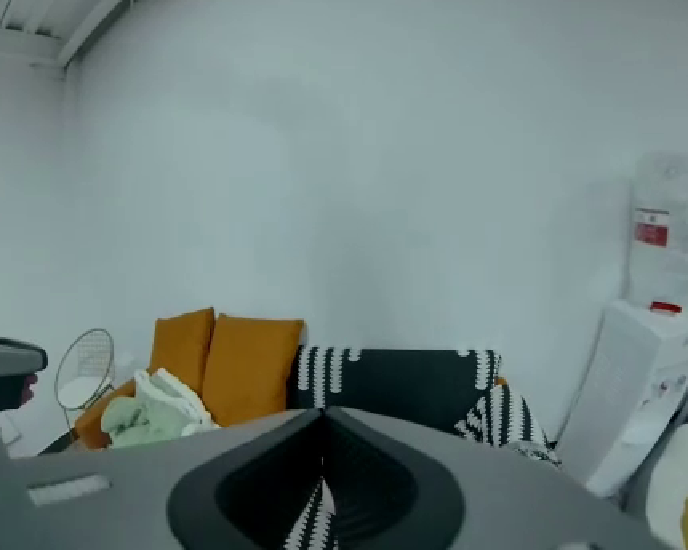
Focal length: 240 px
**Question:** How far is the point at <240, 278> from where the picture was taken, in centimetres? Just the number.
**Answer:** 95.5

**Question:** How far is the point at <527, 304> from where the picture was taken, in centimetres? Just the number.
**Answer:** 72.8

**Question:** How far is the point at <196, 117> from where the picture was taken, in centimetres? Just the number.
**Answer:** 84.0

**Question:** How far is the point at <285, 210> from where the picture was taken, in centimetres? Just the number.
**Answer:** 85.5

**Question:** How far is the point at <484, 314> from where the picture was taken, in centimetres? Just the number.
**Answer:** 77.2

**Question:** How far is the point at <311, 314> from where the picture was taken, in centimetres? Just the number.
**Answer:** 91.5

